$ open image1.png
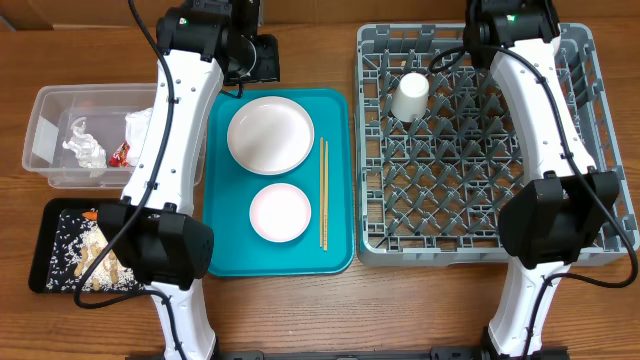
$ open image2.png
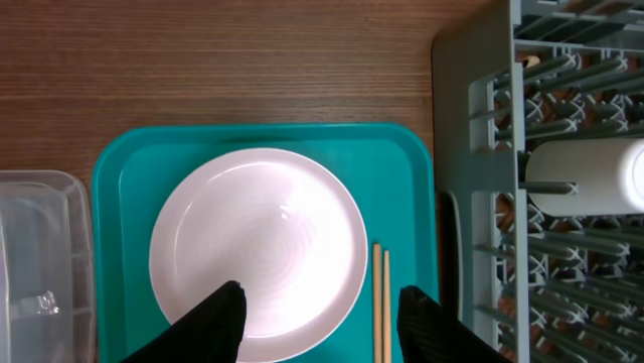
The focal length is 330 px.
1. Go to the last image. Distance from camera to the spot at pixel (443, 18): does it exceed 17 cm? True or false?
True
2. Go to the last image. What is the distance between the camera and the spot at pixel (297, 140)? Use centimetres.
30.8 cm
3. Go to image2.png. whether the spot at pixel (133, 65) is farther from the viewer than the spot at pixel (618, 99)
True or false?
False
